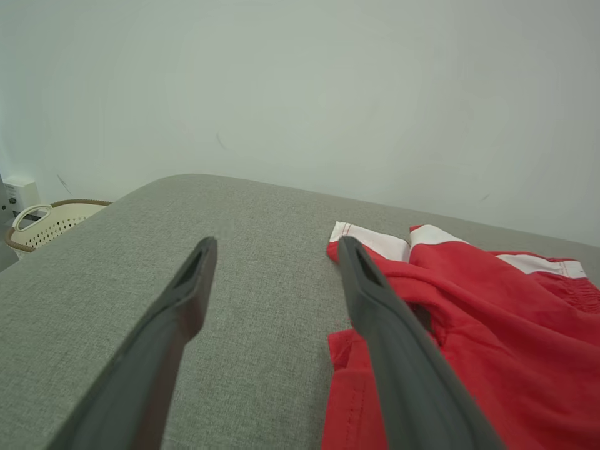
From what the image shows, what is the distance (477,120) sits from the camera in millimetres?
575

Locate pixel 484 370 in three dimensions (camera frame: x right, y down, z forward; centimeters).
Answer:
(10.7, 8.5, 18.8)

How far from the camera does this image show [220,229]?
1.128 feet

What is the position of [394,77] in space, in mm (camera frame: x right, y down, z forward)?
(169, -269, 560)

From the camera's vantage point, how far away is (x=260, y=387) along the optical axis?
0.20m

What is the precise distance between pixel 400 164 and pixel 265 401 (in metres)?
0.54

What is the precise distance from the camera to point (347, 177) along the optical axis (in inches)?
25.48

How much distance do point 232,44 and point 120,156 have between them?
0.38 meters

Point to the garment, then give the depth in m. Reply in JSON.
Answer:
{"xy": [499, 325], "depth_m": 0.209}

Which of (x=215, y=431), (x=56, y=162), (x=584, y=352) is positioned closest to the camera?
(x=215, y=431)

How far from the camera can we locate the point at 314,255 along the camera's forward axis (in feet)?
1.04

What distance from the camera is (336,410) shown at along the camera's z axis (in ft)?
0.53

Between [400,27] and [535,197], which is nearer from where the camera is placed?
[400,27]

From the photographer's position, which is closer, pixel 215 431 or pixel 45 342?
pixel 215 431

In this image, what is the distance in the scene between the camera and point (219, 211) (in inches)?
15.15

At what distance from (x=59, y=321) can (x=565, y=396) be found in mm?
344

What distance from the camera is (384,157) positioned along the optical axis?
0.62 meters

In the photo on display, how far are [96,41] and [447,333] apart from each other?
2.623 ft
